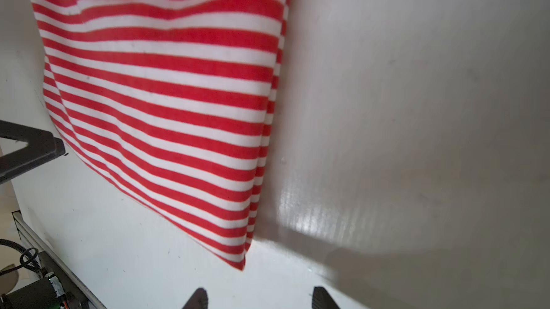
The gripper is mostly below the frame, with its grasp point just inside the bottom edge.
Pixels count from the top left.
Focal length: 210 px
- Should the jaws be shifted right to match up with the cloth at (x=162, y=72)?
- No.
- How far forward is the cloth at (x=162, y=72), measured from the fingertips along where the gripper points? Round it.
- 3 centimeters.
- To have my jaws aim straight at the cloth at (x=162, y=72), which way in my camera view: up or down?
- Up.
